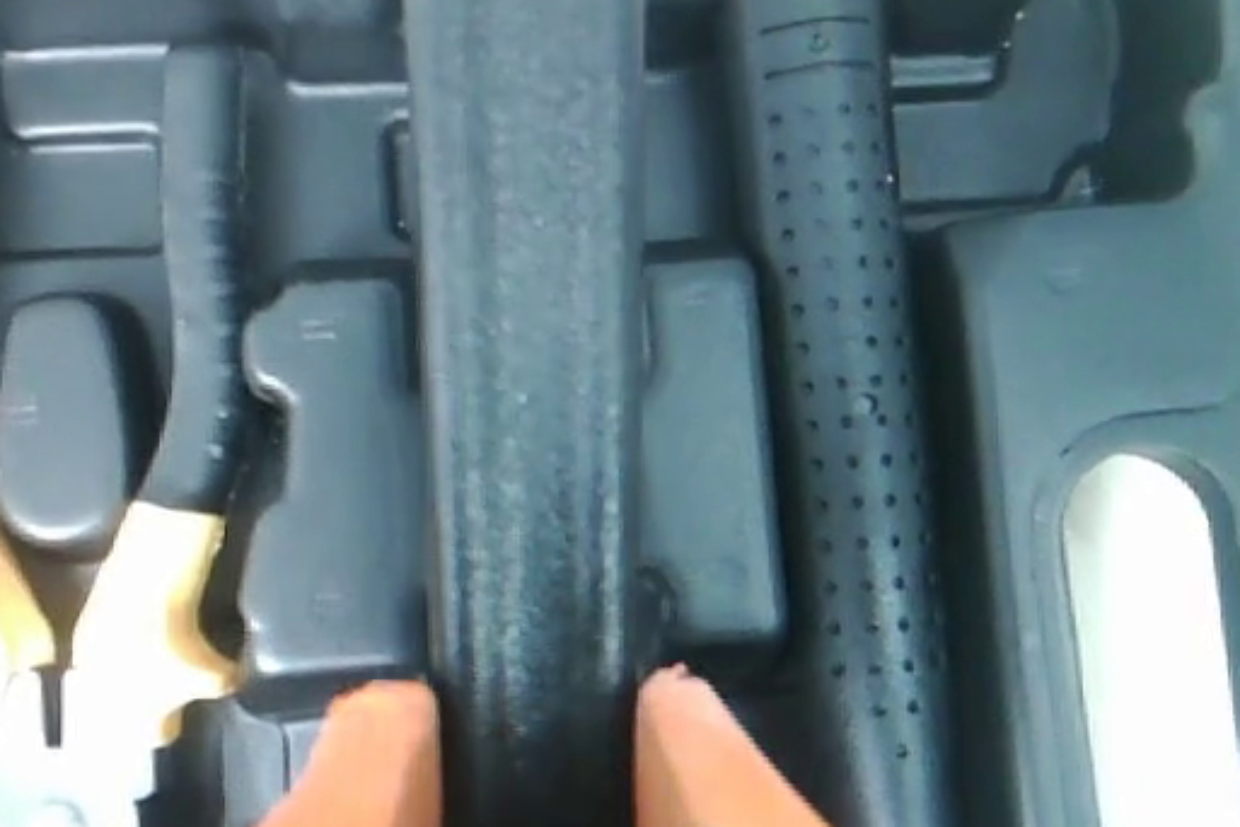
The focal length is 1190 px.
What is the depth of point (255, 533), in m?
0.15
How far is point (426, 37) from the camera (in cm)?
9.8
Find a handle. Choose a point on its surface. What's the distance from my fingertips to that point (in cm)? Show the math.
Where the fingertips would meet: pixel (539, 768), depth ≈ 12.0 cm
Handle: pixel (528, 385), depth ≈ 10.2 cm
Ahead = object depth - fingertip depth = 10.2 - 12.0 = -1.8 cm
Right of the fingertips ≈ -0.1 cm
Down from the fingertips ≈ -3.8 cm
Straight-line distance = sqrt(ahead^2 + right^2 + down^2) = sqrt((-1.8)^2 + (-0.1)^2 + (-3.8)^2) = 4.2 cm
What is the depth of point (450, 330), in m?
0.10
